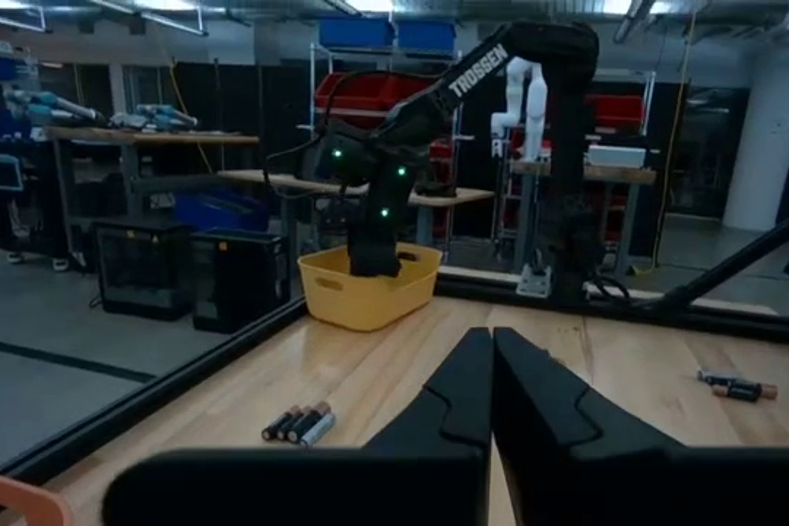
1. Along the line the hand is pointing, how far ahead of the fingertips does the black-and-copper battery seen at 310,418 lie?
Still 24.1 centimeters.
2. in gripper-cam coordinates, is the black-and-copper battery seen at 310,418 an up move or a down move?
Down, in the image.
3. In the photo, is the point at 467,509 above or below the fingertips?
In the photo, the point at 467,509 is below the fingertips.
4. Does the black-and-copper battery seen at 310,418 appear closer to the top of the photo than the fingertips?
No.
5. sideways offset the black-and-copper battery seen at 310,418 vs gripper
Probably 12.6 centimeters left.
